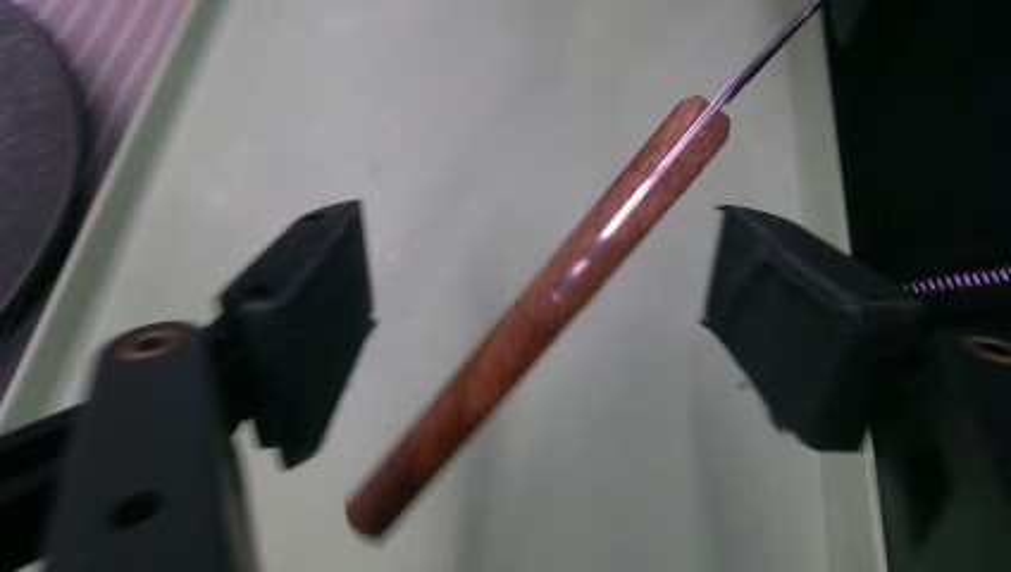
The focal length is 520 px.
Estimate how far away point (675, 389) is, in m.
0.176
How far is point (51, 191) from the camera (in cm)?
18.0
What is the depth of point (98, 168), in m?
0.200
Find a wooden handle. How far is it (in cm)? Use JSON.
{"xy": [542, 318], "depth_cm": 9.8}
